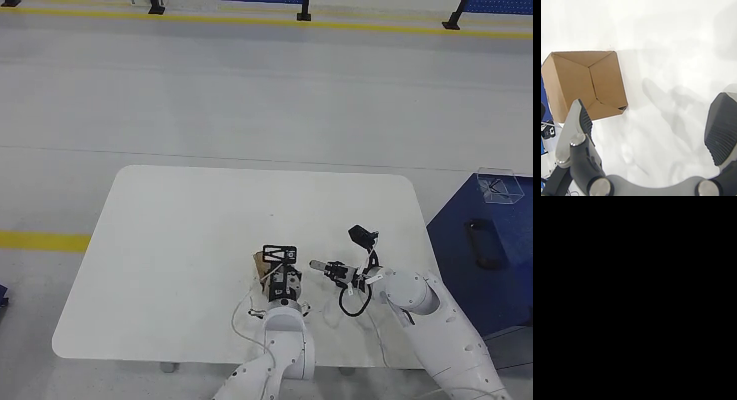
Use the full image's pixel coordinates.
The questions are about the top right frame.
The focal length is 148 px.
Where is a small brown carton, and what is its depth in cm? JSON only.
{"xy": [586, 83], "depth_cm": 16.8}
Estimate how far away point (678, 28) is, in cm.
13.6
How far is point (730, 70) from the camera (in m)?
0.112
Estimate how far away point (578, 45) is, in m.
0.297
